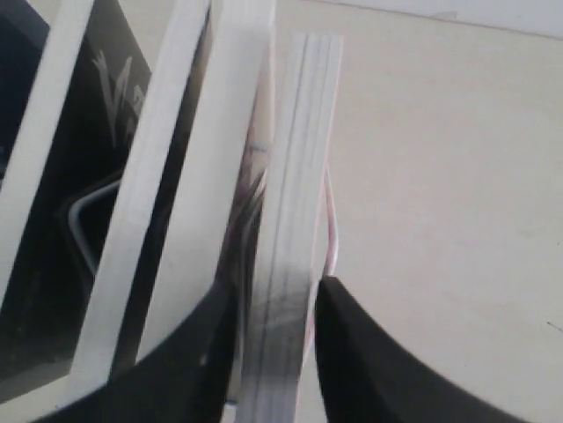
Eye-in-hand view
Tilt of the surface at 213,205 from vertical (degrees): 88 deg
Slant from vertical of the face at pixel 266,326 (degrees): 84 deg
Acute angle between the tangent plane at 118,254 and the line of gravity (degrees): 89 deg
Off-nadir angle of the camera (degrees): 11 deg
